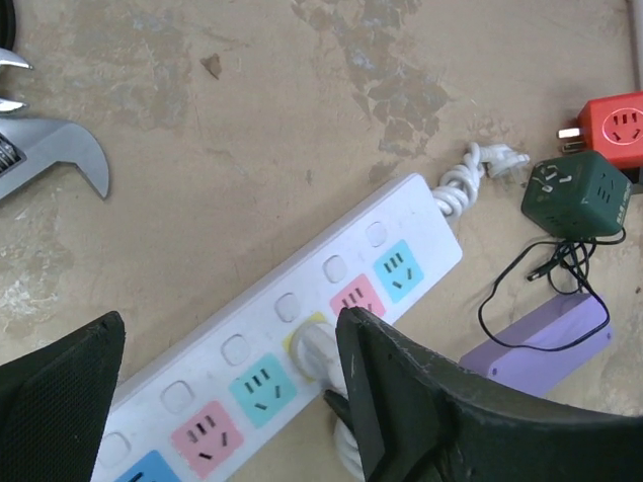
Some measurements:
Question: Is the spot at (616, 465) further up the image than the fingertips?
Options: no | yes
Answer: no

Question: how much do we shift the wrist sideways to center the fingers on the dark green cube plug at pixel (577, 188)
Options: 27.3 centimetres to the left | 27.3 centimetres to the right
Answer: 27.3 centimetres to the right

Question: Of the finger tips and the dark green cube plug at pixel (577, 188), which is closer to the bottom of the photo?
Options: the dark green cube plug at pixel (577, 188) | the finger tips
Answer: the finger tips

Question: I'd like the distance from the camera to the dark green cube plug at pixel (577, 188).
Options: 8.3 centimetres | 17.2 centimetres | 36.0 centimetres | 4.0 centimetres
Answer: 36.0 centimetres

